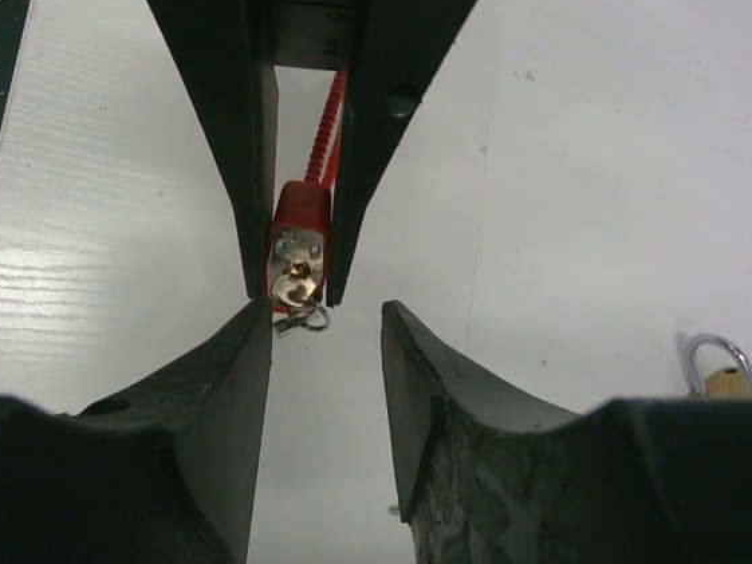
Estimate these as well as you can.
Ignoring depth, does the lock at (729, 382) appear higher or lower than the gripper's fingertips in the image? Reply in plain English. The lock at (729, 382) is lower in the image.
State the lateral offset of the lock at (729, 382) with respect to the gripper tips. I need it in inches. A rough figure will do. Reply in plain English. Centering the tool tip on the lock at (729, 382) calls for a sideways translation of 11 in to the right.
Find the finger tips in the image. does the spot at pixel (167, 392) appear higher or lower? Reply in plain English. In the image, the spot at pixel (167, 392) appears lower than the finger tips.
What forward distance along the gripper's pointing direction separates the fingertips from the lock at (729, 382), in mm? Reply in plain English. Along where the gripper points, the separation between its tips and the lock at (729, 382) is 72 mm.
